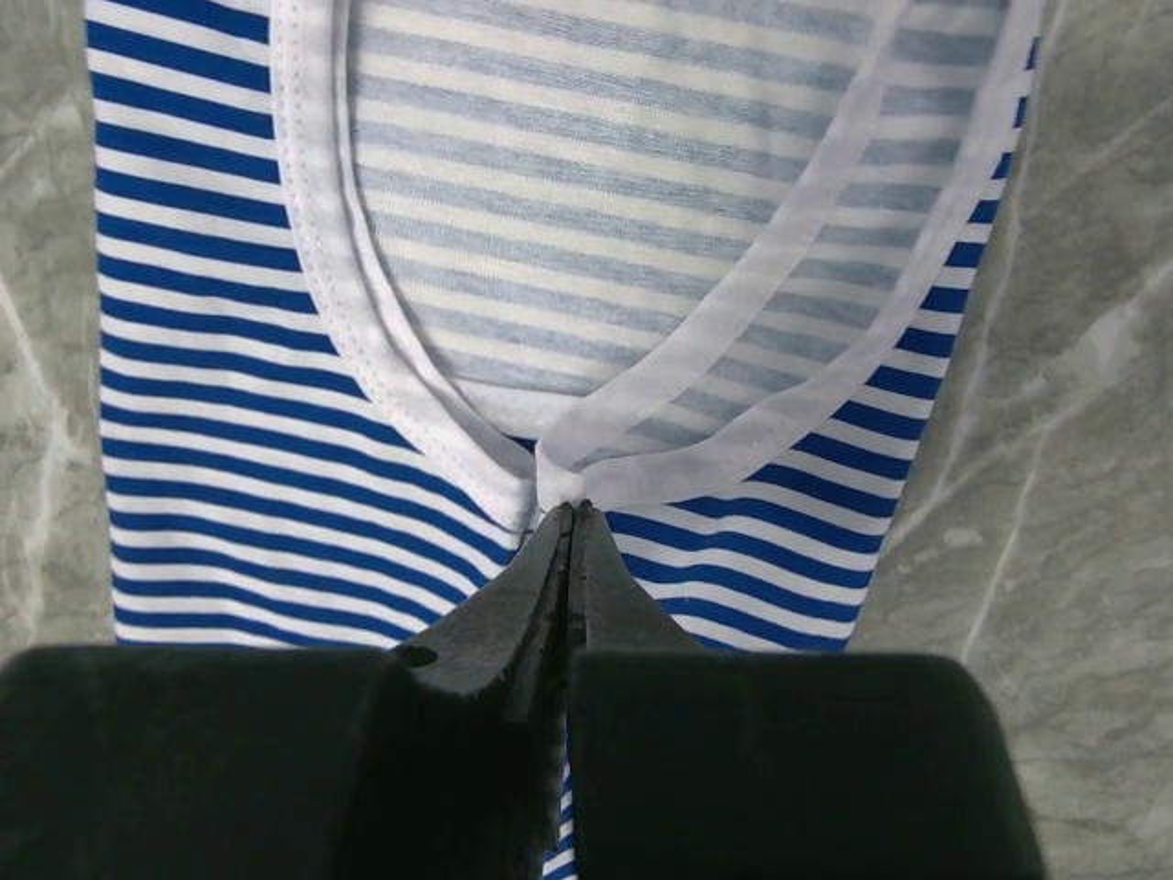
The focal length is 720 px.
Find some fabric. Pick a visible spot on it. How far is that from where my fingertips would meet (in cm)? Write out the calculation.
Where the fingertips would meet: at (575, 526), depth ~ 14.9 cm
Fabric: at (453, 270), depth ~ 16.6 cm
Ahead = object depth - fingertip depth = 16.6 - 14.9 = 1.7 cm
Right of the fingertips ~ -2.9 cm
Down from the fingertips ~ -5.7 cm
Straight-line distance = sqrt(ahead**2 + right**2 + down**2) = sqrt(1.7**2 + (-2.9)**2 + (-5.7)**2) = 6.6 cm
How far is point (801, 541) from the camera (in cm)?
17.7
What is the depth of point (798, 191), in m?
0.154
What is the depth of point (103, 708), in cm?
3.2
